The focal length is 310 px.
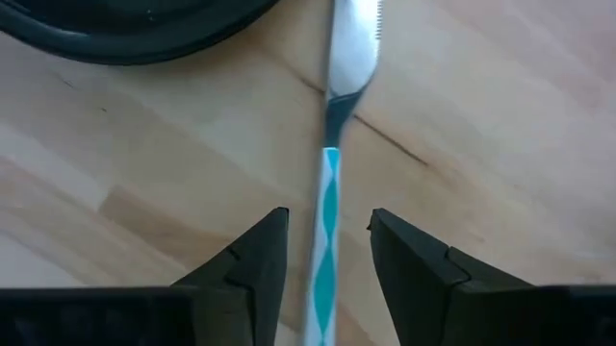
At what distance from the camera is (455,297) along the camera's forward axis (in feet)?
0.185

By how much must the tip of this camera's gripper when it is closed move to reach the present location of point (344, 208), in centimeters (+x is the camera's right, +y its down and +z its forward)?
(0.5, -0.4, 1.9)

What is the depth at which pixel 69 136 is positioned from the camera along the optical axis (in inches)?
4.80

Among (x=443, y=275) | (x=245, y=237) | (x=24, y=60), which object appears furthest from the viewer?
(x=24, y=60)

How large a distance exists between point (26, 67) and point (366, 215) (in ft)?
0.468

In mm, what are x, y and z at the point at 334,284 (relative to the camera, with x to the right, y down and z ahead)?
(11, 46, 130)

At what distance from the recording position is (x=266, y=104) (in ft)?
0.404

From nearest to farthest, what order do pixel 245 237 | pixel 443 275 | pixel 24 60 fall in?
pixel 443 275
pixel 245 237
pixel 24 60

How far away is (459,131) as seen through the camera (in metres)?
0.128

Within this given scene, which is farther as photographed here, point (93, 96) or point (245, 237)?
point (93, 96)

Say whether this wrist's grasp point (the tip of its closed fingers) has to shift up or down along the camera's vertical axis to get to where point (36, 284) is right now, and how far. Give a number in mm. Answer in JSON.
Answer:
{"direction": "down", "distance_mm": 27}

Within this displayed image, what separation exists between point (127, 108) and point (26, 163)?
0.156 ft

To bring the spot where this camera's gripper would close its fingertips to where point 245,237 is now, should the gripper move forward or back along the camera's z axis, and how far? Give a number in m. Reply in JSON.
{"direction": "back", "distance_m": 0.027}

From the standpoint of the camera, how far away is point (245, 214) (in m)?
0.129

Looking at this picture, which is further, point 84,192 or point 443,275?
point 84,192

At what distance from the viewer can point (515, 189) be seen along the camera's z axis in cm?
13.1

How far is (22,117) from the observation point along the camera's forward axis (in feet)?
0.394

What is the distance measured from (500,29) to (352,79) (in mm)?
63

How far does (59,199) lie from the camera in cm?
12.5

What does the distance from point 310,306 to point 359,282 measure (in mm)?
23

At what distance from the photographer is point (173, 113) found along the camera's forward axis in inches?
4.75

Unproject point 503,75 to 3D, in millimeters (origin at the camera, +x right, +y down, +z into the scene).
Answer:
(80, -39, 126)

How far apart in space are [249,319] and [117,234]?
0.306 ft

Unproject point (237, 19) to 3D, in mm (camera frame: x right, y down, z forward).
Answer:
(-22, -49, 100)

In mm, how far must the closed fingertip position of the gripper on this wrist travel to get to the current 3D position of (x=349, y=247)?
25

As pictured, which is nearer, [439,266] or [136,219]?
[439,266]

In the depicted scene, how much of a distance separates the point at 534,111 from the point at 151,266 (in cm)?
17.1
